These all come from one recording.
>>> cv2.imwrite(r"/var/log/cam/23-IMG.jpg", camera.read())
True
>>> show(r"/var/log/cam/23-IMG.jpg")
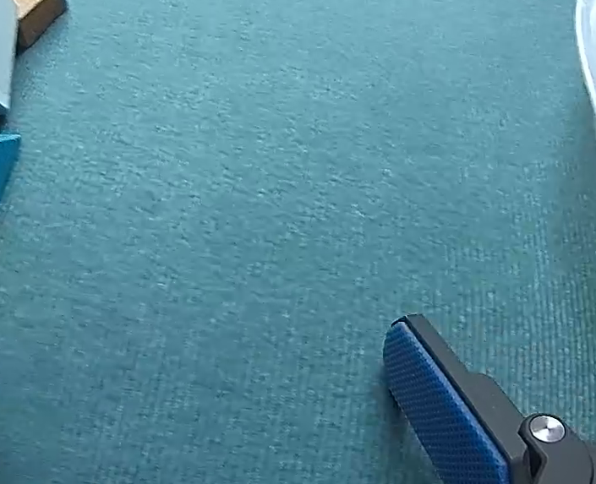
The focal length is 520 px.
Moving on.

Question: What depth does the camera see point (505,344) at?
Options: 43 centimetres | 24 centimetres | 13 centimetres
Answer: 13 centimetres

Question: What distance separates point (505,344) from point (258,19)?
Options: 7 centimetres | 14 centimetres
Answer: 14 centimetres

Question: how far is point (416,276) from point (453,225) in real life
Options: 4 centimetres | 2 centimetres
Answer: 2 centimetres

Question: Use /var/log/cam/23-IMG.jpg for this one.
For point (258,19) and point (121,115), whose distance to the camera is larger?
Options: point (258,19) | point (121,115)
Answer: point (258,19)

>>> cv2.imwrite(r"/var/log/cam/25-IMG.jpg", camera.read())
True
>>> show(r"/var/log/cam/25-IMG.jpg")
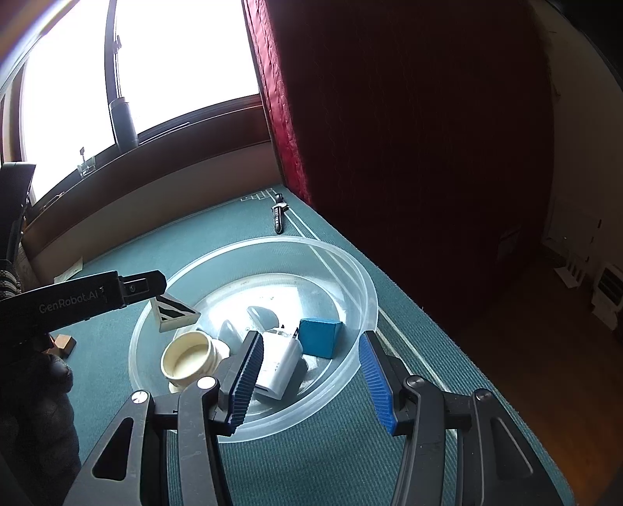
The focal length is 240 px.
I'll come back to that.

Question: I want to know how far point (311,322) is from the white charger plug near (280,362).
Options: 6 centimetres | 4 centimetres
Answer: 4 centimetres

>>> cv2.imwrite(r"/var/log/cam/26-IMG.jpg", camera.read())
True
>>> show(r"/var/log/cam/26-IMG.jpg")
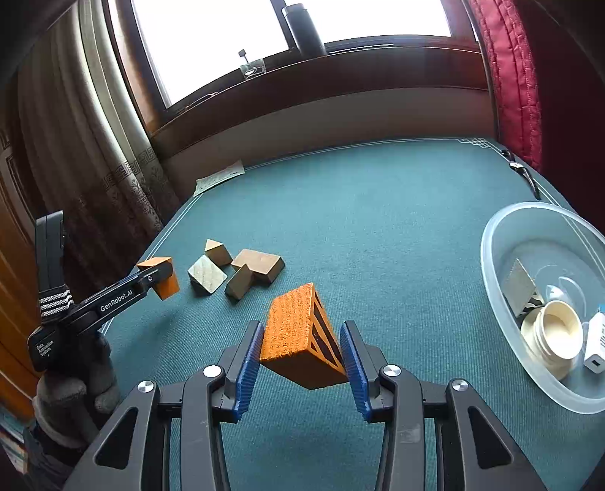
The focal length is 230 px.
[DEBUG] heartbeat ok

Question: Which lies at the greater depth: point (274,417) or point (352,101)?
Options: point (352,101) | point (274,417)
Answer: point (352,101)

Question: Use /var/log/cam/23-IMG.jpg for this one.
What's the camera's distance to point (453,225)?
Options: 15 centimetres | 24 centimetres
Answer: 15 centimetres

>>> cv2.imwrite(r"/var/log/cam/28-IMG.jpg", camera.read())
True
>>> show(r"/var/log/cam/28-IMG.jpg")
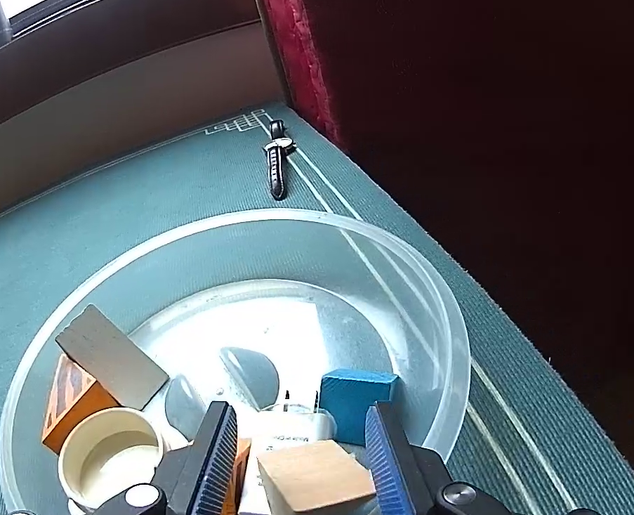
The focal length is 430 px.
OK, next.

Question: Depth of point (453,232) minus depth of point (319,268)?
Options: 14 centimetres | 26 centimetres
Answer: 26 centimetres

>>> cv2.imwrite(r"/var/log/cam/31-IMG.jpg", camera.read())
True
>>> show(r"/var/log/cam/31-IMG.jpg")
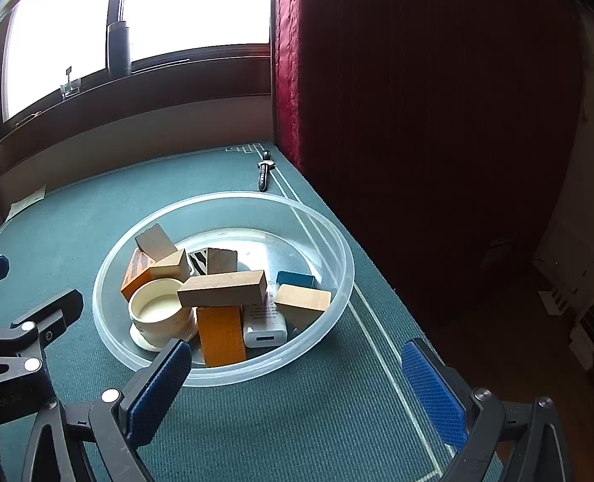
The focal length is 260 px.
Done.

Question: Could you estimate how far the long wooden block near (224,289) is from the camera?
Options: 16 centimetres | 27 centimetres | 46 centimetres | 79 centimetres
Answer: 16 centimetres

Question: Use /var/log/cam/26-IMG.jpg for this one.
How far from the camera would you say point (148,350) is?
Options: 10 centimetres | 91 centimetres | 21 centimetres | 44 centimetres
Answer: 21 centimetres

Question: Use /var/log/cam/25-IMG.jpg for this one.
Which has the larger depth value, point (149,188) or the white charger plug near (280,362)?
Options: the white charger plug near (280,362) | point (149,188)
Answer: point (149,188)

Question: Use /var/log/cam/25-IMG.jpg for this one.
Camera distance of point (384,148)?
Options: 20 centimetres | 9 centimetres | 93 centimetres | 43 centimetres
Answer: 43 centimetres

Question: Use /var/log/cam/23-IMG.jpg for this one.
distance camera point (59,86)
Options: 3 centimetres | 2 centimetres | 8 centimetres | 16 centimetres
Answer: 16 centimetres

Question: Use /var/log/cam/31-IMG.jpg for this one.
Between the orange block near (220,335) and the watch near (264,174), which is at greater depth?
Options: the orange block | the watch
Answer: the watch

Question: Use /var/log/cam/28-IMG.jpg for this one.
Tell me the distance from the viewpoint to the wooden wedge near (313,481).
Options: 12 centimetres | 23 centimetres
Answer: 12 centimetres

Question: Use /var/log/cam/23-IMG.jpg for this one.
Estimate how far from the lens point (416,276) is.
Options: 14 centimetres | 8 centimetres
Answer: 14 centimetres

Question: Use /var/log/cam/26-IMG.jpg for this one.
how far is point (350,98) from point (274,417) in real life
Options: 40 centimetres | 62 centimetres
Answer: 62 centimetres

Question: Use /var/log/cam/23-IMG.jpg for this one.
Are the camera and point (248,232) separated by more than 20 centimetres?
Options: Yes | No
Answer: No

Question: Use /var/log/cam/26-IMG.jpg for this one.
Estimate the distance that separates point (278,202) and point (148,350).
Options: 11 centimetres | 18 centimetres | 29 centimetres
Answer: 29 centimetres

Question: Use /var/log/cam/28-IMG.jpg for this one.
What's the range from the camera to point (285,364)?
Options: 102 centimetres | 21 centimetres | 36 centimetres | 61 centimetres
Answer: 21 centimetres

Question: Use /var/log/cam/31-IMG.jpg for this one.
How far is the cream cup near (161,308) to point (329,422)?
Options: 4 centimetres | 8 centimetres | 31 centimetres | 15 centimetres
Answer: 15 centimetres

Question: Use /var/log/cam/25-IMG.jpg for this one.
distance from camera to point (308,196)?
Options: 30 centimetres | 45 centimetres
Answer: 45 centimetres

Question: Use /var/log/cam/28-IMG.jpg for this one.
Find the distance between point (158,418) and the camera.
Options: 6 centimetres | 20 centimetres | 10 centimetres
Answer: 20 centimetres

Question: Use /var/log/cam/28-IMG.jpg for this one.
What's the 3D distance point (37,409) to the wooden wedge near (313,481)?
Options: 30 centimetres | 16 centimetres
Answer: 16 centimetres

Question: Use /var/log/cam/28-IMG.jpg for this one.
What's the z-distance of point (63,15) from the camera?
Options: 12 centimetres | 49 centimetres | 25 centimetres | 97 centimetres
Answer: 49 centimetres

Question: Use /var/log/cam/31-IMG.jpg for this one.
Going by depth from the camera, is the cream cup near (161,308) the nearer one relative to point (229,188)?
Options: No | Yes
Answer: Yes

